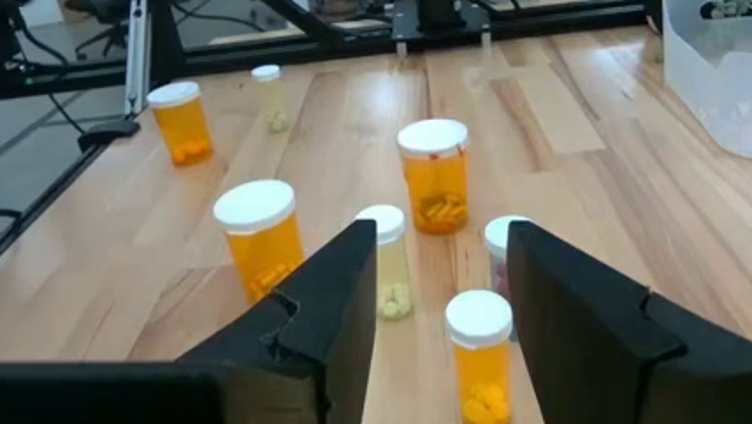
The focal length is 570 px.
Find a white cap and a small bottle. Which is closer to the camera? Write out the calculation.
White cap: pixel (478, 310), depth ≈ 23.0 cm
Small bottle: pixel (267, 73), depth ≈ 54.4 cm
Comparison: 23.0 < 54.4
Closer: white cap
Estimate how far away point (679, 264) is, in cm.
32.0
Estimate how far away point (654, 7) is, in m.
0.639
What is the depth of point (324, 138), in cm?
52.5
